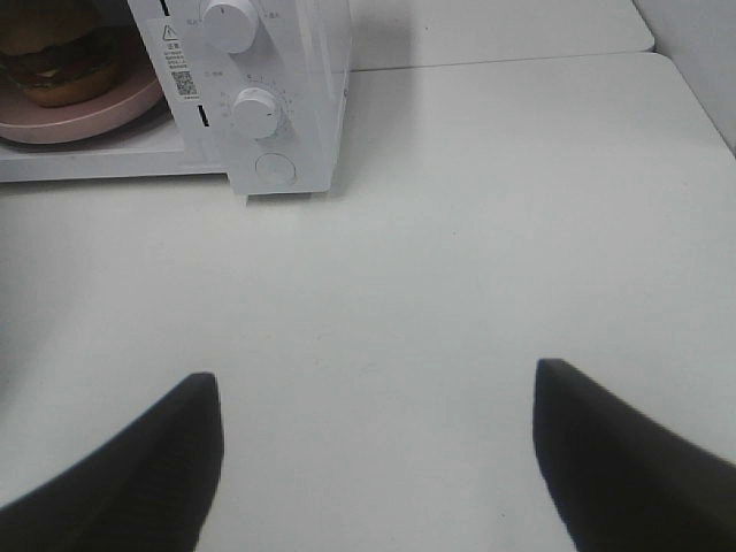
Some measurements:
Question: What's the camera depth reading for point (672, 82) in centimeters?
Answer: 63.3

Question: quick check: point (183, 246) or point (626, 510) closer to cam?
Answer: point (626, 510)

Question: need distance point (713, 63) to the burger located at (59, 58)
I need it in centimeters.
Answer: 61.7

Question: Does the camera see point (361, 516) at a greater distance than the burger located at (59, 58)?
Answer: No.

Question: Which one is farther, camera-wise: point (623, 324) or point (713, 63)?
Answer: point (713, 63)

